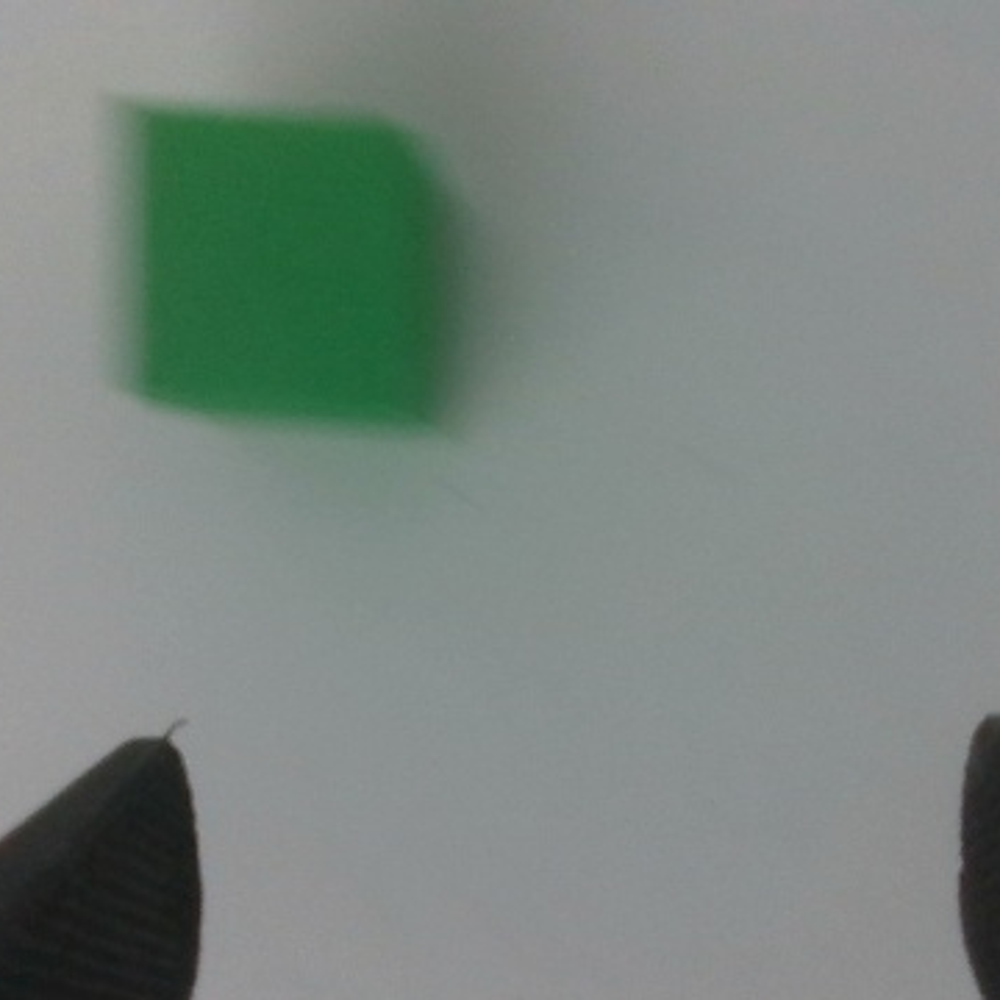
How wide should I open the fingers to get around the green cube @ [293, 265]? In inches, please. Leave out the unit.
1.9
